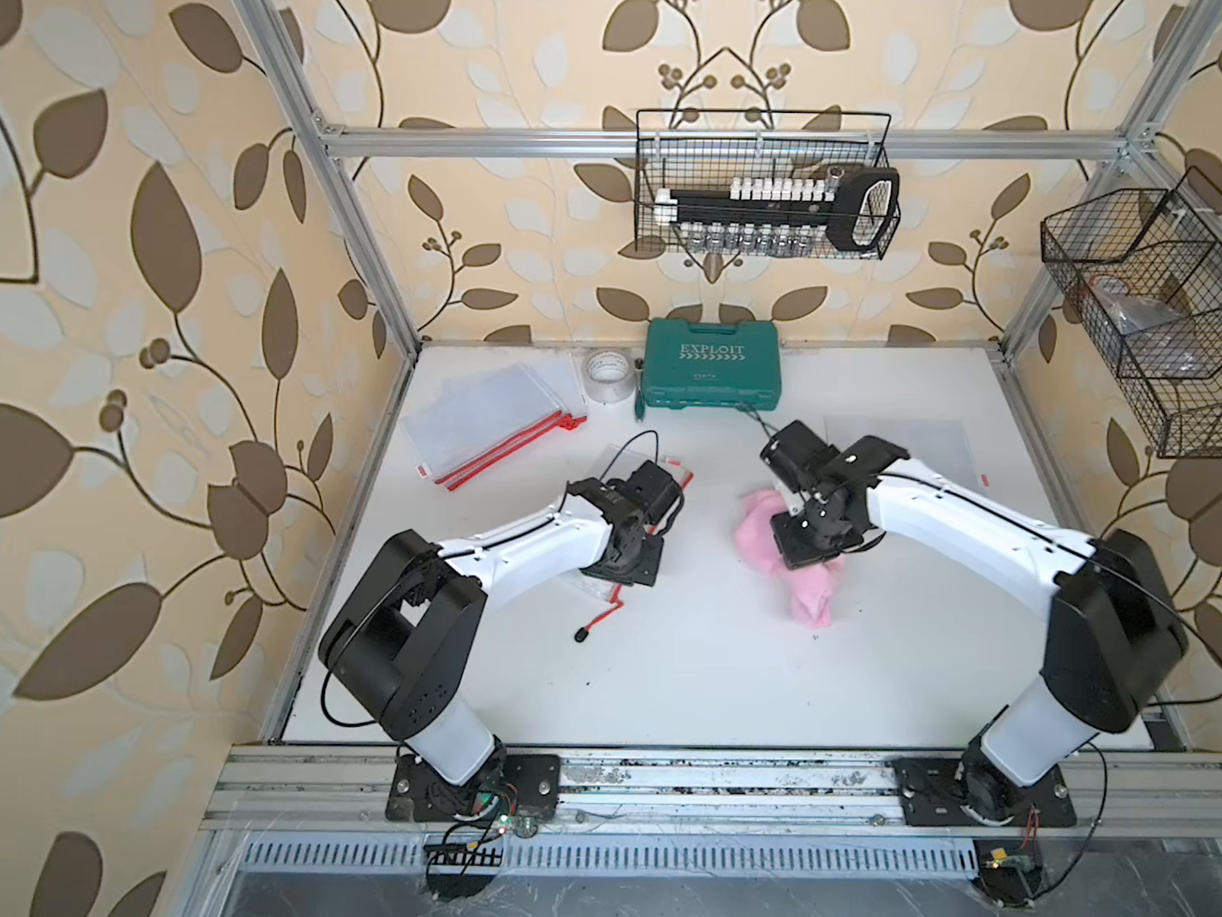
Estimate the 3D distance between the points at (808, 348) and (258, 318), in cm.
90.5
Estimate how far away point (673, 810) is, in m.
0.744
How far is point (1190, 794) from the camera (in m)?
0.767
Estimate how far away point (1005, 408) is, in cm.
113.7
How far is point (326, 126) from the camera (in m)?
0.921
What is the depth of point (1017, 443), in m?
1.091
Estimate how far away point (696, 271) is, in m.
1.134
